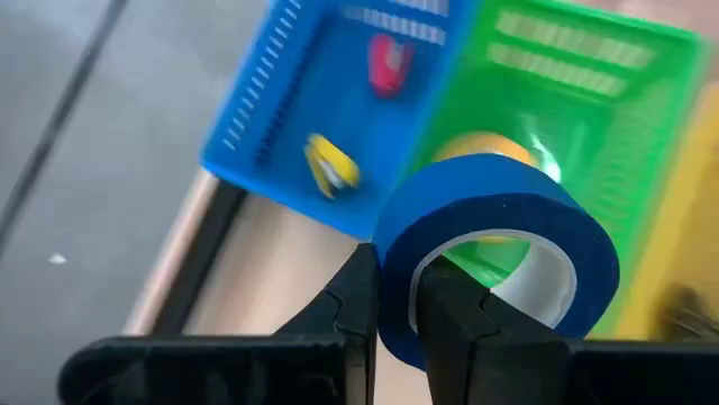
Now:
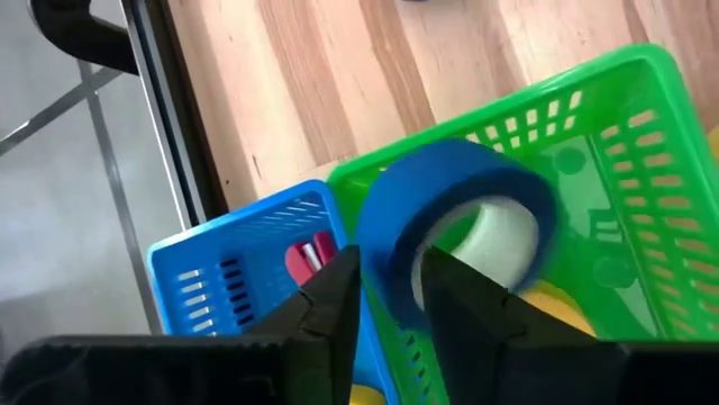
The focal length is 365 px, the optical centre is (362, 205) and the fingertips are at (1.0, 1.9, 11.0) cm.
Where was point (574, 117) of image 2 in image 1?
[622, 83]
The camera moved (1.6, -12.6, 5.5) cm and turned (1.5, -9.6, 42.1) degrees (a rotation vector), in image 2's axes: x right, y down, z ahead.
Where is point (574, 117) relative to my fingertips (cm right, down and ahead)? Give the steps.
Same point in image 1: (622, 83)
Lens distortion: small
With the camera's turn undone = (622, 83) rotated by (-1.5, 9.6, -42.1) degrees = (545, -99)
Shift in y = -99 - 117 = -216 px
Pixels from centre = -99 - 205 = -304 px
Depth = (focal length · move down - pixels from centre · move ahead) / shift = (365 · (-12.6) - (-304) · 5.5) / (-216) = (-4599 - (-1672)) / (-216) = -2927 / (-216) = 13.6 cm
Right of the camera = (x - centre x) · depth / focal length = (574 - 362) · 13.6 / 365 = 7.9 cm
Down from the camera = (y - centre y) · depth / focal length = (117 - 205) · 13.6 / 365 = -3.3 cm
From the fingertips = (right, down, depth) - fingertips = (7.9, -3.3, 13.6) - (1.0, 1.9, 11.0) = (6.9, -5.2, 2.6) cm
Between the fingers? no
